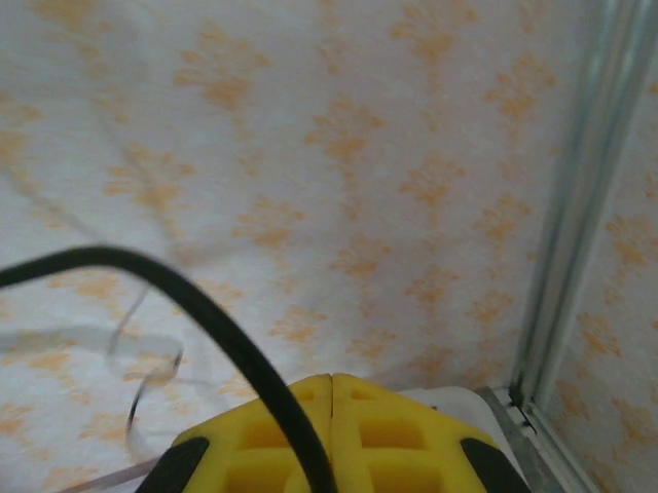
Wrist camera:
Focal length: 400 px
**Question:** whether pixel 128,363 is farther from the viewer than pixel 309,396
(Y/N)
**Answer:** Y

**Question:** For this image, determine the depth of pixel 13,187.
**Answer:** 257 mm

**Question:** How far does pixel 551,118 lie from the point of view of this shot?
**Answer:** 331 mm

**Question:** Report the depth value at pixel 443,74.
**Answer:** 287 mm

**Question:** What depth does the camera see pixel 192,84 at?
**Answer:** 251 mm

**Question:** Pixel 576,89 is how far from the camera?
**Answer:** 317 mm

